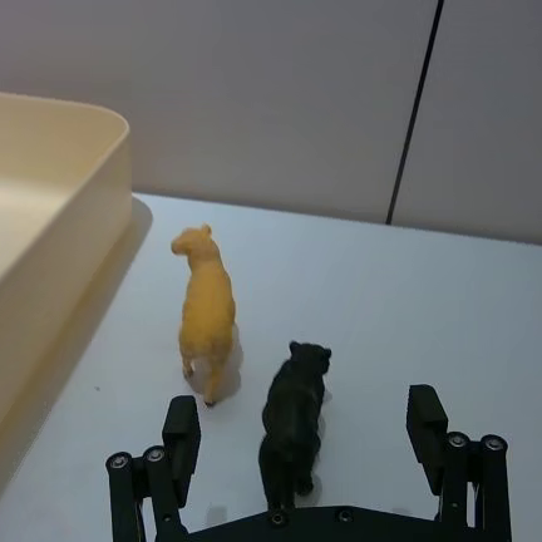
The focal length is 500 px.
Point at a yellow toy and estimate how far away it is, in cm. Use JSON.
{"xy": [208, 309], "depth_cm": 25.5}
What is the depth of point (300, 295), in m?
0.358
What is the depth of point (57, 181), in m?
0.403
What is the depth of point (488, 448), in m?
0.148
